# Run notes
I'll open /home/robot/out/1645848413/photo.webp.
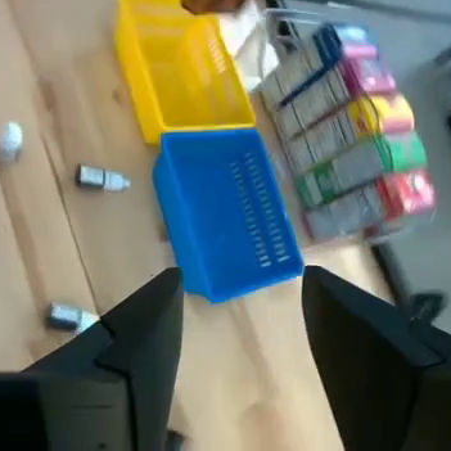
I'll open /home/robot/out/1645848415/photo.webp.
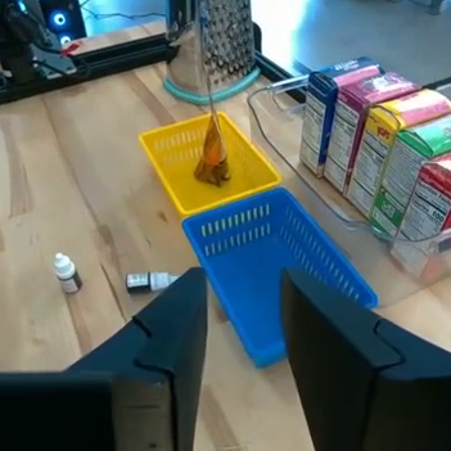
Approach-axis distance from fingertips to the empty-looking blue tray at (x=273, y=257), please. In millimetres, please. 292 millimetres.
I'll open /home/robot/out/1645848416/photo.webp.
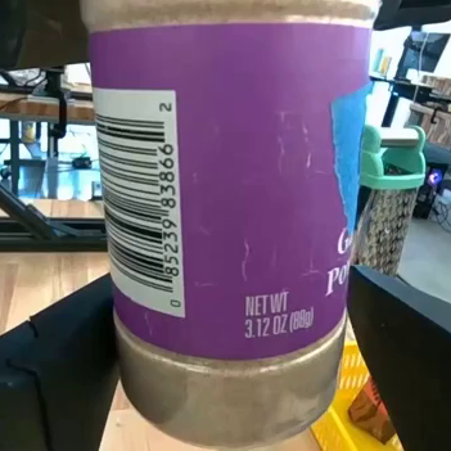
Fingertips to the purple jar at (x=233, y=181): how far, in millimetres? 55 millimetres.
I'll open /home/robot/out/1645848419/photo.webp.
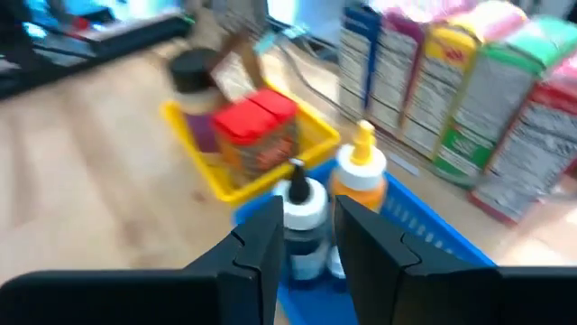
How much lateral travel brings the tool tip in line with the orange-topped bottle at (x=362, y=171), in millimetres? Right 32 millimetres.
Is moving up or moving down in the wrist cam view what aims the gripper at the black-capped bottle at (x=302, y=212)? Down.
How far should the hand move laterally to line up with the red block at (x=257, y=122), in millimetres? Left 33 millimetres.
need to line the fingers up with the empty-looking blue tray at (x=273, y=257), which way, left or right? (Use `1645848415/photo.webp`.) Right.
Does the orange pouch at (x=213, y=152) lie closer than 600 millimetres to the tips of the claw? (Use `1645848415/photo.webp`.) Yes.
